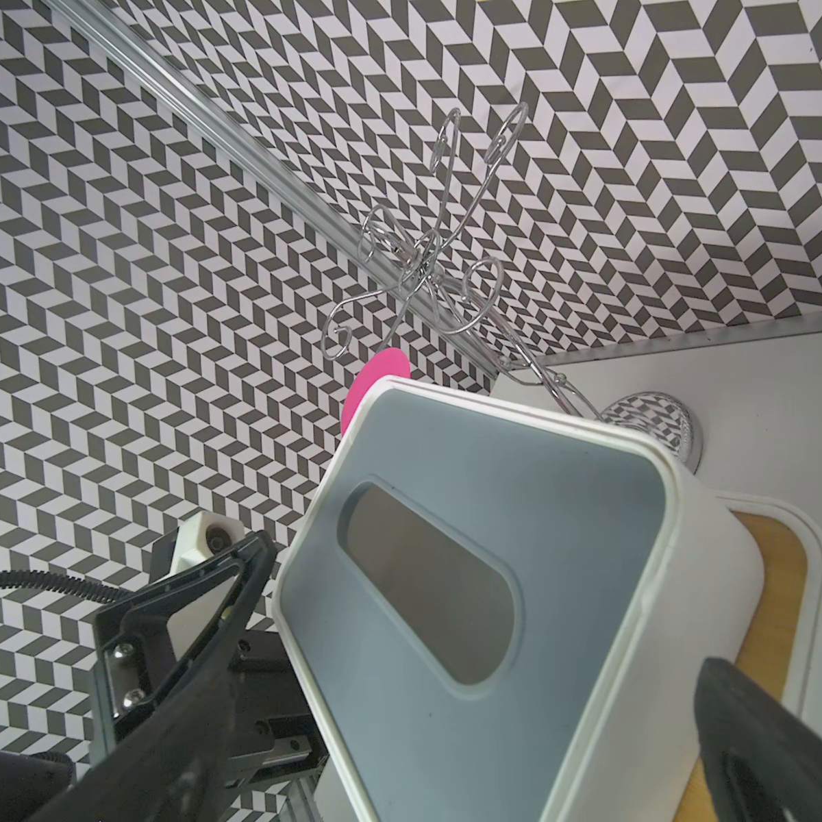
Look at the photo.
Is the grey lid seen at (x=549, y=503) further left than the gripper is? no
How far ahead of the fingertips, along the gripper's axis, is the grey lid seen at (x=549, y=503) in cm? 4.3 centimetres
